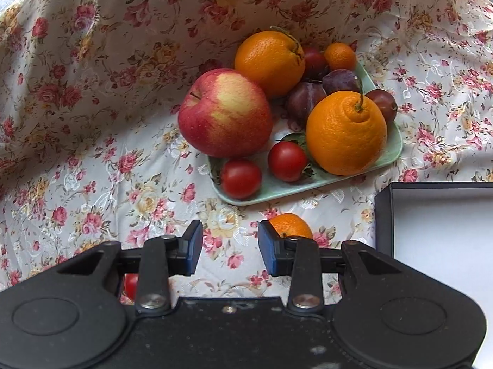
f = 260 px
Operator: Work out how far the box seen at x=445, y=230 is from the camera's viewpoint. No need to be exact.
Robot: It's roughly 18 centimetres from the lens.
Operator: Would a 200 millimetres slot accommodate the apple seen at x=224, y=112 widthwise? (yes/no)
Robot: Yes.
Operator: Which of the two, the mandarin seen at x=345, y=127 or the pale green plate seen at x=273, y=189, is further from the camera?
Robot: the pale green plate
